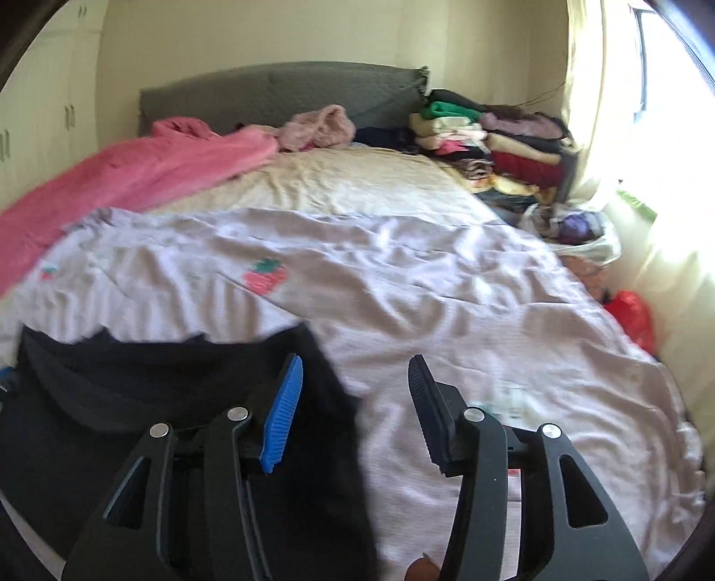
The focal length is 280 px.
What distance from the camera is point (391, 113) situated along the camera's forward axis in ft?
4.982

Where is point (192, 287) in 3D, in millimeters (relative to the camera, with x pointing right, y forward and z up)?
(-197, 291, 7)

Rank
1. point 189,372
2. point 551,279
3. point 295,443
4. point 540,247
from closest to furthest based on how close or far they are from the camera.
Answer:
1. point 295,443
2. point 189,372
3. point 551,279
4. point 540,247

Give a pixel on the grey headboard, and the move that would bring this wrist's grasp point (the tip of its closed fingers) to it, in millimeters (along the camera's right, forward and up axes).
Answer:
[277,94], offset (-515, 1289, 1354)

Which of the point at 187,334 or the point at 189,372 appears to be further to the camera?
the point at 187,334

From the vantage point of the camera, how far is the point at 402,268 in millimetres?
333

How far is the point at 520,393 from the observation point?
0.670 feet

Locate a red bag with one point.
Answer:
(632, 313)

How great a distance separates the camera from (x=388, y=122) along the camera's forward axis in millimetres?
1544

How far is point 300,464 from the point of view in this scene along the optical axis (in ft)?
0.481

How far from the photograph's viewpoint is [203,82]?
129.0 centimetres

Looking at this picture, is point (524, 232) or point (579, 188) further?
point (579, 188)

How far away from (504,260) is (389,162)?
0.861 m

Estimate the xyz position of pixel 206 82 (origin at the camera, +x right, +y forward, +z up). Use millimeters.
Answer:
(-1058, 1294, 1496)

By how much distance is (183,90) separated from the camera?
1.277 m

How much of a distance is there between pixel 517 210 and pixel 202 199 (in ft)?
4.854

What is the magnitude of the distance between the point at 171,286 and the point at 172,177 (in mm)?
569

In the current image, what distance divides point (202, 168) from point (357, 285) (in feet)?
2.400

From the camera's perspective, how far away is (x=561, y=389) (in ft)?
0.669
